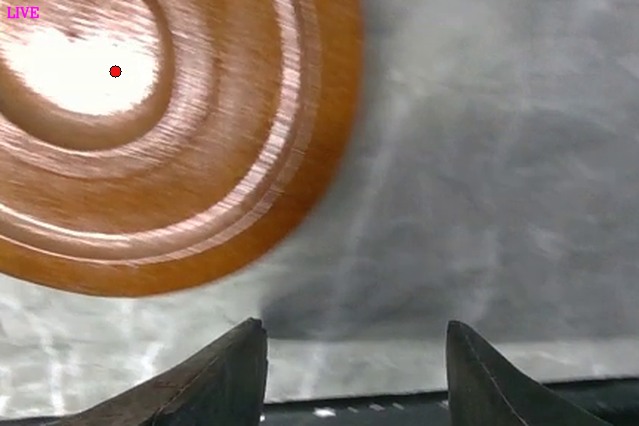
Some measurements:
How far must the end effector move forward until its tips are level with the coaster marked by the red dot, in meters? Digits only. 0.013
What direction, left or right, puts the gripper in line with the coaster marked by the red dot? left
